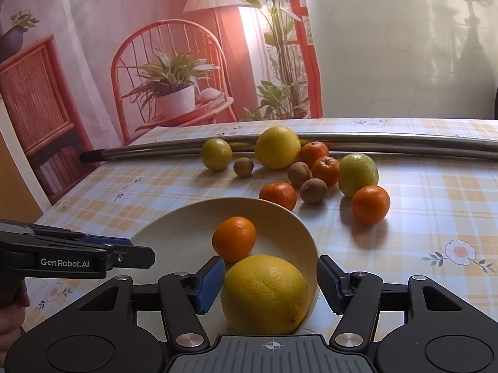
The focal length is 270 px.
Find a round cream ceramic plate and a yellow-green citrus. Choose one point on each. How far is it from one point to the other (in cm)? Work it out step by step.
Round cream ceramic plate: pixel (174, 238), depth ≈ 27.3 cm
Yellow-green citrus: pixel (358, 174), depth ≈ 25.9 cm
Gap in the image plane ≈ 20.1 cm
Depth gap = 27.3 − 25.9 = 1.4 cm
Distance = √(gap in the image plane² + depth gap²) = √(20.1² + 1.4²) = 20.1 cm
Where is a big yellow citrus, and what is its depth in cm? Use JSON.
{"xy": [278, 147], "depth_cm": 34.0}
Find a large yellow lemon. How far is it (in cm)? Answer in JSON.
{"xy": [265, 294], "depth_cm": 12.5}
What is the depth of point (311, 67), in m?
1.15
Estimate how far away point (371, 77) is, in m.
1.24
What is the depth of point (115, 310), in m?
0.06
